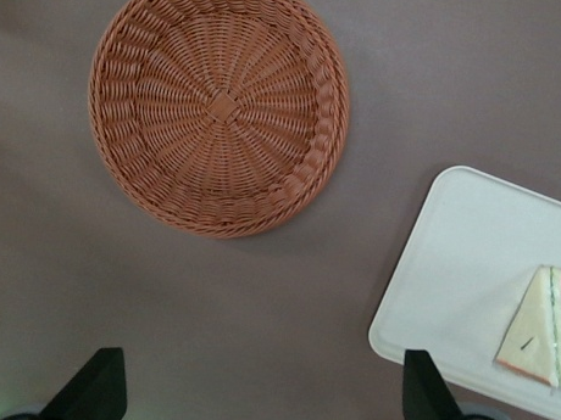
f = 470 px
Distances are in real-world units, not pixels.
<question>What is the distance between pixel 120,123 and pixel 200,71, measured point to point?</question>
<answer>My estimate is 114 millimeters.</answer>
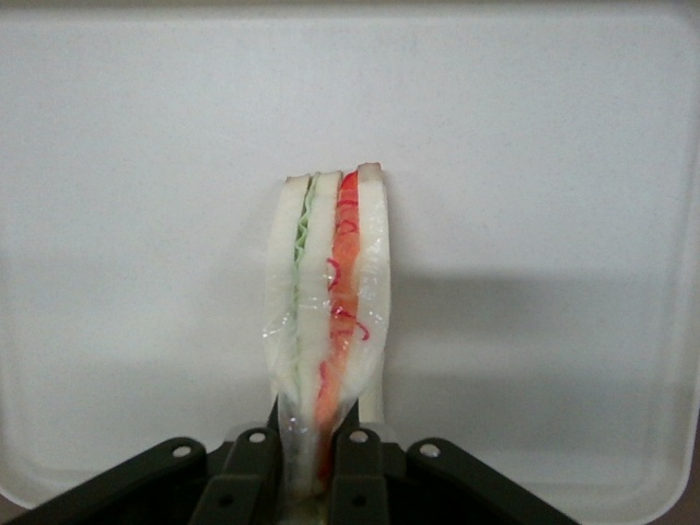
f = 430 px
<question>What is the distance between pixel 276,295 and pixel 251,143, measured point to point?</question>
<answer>My estimate is 96 millimeters.</answer>
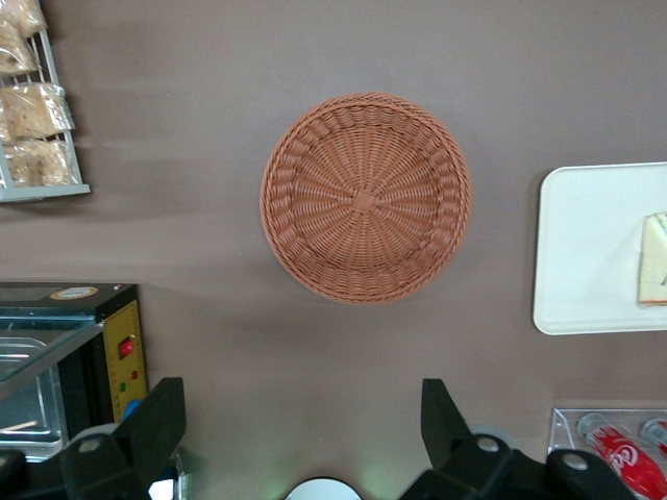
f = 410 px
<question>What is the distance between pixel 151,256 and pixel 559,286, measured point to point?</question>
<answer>My estimate is 652 millimeters.</answer>
